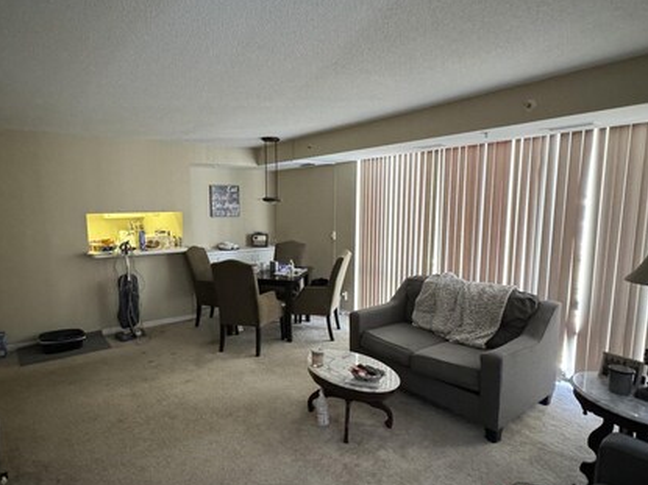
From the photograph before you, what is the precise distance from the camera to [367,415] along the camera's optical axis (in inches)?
114

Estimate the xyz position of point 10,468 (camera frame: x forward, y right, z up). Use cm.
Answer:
(205, -186, -134)

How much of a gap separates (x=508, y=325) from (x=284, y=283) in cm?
227

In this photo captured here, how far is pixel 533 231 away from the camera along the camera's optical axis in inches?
143

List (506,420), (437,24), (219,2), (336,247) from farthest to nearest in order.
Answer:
(336,247) > (506,420) > (437,24) > (219,2)

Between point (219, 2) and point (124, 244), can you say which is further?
point (124, 244)

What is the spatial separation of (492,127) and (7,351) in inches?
202

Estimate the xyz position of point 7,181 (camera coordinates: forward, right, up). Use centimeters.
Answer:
(379, -338, 64)

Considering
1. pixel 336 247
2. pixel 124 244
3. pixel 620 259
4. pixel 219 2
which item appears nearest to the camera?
pixel 219 2

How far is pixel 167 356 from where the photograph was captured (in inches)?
152

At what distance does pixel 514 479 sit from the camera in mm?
2269

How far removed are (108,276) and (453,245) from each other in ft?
13.2

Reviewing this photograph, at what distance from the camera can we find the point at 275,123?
409 centimetres

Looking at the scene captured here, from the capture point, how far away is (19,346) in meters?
3.89

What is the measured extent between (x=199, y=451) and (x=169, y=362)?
1564 mm

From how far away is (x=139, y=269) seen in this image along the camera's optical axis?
15.7 ft

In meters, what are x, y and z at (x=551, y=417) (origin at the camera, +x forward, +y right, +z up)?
(2.99, 1.63, -1.28)

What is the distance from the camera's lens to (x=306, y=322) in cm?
521

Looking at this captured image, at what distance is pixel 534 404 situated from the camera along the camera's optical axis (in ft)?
10.1

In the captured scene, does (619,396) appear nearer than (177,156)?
Yes

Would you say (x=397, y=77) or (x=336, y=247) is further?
(x=336, y=247)

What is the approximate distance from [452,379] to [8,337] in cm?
444

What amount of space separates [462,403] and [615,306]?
4.82ft
